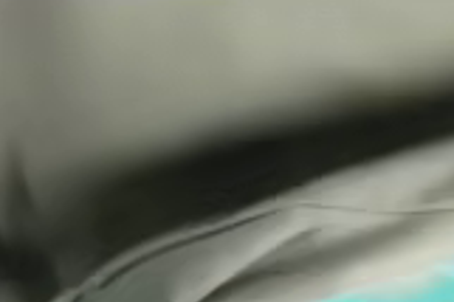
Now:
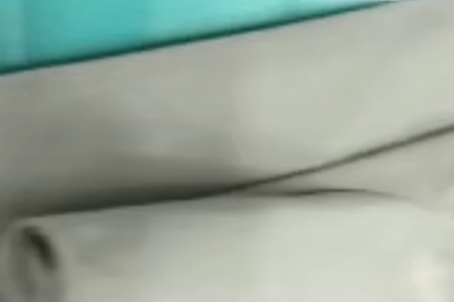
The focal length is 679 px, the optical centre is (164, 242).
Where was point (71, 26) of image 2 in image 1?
out of view
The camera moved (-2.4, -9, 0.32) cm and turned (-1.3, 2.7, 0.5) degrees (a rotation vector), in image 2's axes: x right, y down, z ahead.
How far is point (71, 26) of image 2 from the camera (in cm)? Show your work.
In image 1: out of view, so can't triangulate
Estimated depth ≈ 25.8 cm
